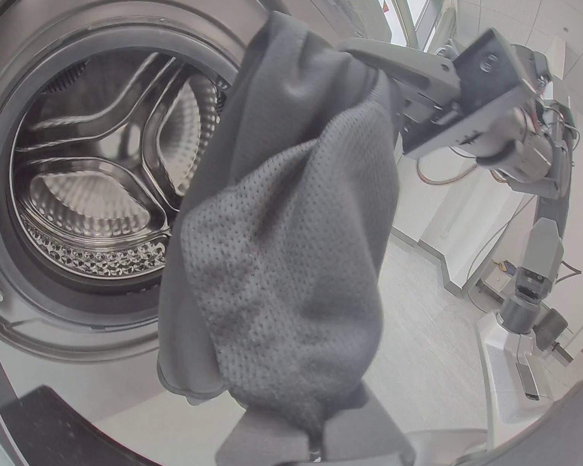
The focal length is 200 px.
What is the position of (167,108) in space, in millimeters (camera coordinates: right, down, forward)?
(-261, -254, 330)

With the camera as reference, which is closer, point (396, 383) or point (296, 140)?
point (296, 140)

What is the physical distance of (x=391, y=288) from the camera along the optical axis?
1155mm

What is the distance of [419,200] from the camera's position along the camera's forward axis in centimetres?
199.3

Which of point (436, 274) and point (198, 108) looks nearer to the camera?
point (198, 108)

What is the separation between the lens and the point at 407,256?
180.5cm

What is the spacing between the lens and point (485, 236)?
122.1cm

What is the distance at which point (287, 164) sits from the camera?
0.199 ft

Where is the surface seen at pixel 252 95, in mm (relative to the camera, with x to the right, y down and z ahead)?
(-15, -50, 63)

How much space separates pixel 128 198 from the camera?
37.8 cm

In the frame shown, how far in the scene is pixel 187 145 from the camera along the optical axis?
0.424 m

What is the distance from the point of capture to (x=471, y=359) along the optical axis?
28.10 inches

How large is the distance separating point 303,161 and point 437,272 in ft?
7.530

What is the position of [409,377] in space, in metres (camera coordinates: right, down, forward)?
(0.453, 0.578, 0.585)

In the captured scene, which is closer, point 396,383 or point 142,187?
point 142,187

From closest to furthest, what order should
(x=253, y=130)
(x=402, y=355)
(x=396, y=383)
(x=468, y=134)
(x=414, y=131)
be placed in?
(x=253, y=130) → (x=468, y=134) → (x=414, y=131) → (x=396, y=383) → (x=402, y=355)

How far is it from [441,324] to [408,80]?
1.385 metres

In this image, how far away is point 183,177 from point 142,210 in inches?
5.26

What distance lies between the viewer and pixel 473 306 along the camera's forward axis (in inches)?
51.11

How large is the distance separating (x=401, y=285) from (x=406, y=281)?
127 millimetres

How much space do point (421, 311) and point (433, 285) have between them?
581mm

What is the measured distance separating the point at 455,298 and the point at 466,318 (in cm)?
27.0

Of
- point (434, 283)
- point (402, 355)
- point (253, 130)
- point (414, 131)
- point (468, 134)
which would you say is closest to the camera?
point (253, 130)
